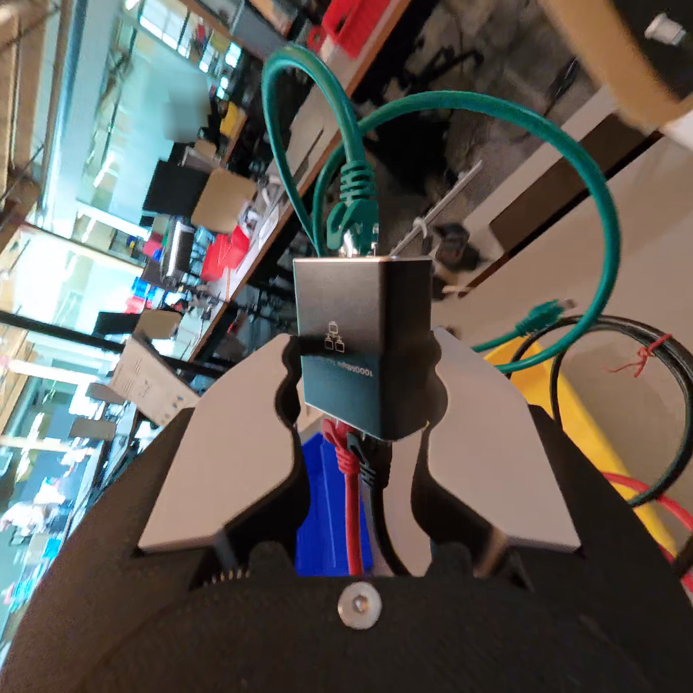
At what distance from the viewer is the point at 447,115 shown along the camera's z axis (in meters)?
2.146

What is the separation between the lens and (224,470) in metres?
0.075

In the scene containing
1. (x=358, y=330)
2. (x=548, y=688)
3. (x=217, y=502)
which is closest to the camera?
(x=548, y=688)

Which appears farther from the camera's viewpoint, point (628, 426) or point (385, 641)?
point (628, 426)

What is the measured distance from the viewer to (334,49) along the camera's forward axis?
5.803ft

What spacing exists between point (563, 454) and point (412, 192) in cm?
245.7

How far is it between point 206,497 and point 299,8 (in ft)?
11.830

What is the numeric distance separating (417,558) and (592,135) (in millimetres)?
793

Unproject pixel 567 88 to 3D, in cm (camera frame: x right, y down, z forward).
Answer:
(99.2, -114.5, 159.1)

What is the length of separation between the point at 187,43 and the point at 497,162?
526.0 cm

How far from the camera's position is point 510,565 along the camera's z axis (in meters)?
0.058

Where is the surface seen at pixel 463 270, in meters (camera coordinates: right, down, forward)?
(0.249, -0.157, 0.741)

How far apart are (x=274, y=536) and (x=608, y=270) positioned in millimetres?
161

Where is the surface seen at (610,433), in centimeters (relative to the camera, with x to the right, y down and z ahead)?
(34.9, 11.5, 44.4)

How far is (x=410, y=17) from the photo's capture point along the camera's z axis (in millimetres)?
1499

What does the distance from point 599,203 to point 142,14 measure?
22.609 ft

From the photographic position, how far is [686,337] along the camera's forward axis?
1.353 ft

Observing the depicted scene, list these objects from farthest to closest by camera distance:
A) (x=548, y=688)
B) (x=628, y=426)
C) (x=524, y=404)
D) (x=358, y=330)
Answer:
(x=628, y=426)
(x=358, y=330)
(x=524, y=404)
(x=548, y=688)

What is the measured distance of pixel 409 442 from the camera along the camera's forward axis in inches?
28.02

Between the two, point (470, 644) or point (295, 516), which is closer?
point (470, 644)

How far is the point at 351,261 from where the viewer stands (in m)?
0.112

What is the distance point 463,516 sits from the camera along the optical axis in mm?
64
